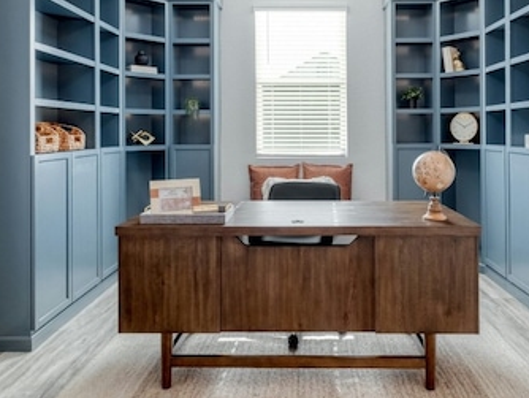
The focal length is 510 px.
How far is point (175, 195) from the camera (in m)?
2.445
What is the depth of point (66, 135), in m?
3.555
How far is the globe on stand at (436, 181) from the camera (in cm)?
243.8
